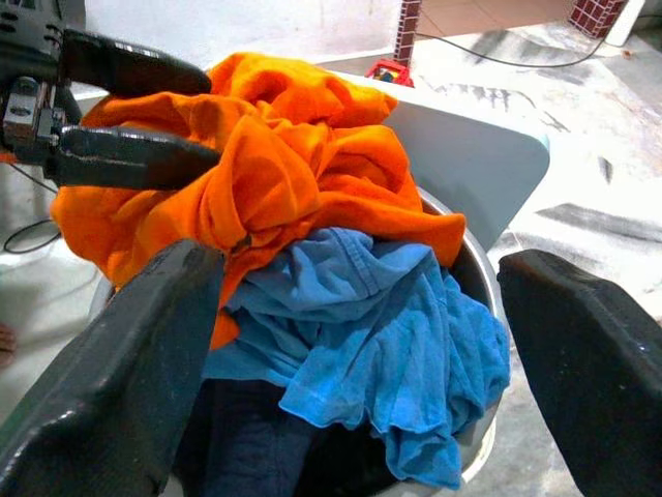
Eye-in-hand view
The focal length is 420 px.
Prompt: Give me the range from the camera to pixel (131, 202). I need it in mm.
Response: 219 millimeters

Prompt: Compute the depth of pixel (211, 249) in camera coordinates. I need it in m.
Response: 0.093 meters

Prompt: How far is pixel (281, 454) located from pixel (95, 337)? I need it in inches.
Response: 8.6 inches

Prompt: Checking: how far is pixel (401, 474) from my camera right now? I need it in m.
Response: 0.252 meters

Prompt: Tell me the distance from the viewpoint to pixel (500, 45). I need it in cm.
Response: 158.0 centimeters

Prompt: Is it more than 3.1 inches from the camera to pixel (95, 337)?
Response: No

